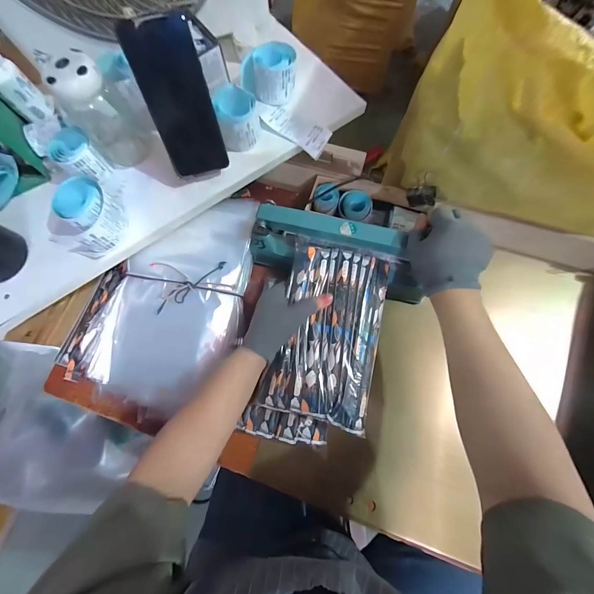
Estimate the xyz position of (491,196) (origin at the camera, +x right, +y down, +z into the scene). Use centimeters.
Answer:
(28.6, -14.8, 40.7)

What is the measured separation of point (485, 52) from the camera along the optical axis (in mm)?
285

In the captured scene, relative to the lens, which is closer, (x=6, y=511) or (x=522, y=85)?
(x=522, y=85)

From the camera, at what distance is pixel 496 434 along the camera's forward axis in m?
0.260

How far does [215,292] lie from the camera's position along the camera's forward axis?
0.440 metres

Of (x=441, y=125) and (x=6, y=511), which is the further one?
(x=6, y=511)

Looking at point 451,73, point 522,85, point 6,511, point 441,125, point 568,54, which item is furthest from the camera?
point 6,511

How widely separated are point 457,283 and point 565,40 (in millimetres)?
222

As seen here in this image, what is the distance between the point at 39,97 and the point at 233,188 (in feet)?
1.101

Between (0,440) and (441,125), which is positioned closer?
(441,125)

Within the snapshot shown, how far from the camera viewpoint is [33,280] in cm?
40.2

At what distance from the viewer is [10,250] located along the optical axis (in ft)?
1.462

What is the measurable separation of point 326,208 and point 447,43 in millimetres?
251

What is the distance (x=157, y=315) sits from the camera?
1.407 ft

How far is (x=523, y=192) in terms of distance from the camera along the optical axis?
0.385 m

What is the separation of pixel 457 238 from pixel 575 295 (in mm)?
344

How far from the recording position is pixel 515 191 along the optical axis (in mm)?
388

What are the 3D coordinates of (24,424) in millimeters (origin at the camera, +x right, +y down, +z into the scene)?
(-520, 243, 526)

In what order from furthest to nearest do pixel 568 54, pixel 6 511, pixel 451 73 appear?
pixel 6 511
pixel 451 73
pixel 568 54

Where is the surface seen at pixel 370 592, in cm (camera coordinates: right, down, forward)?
(6.0, 24.3, 22.7)

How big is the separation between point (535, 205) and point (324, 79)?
387 millimetres

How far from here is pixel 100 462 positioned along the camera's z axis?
2.020 ft

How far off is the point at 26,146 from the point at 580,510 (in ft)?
2.531
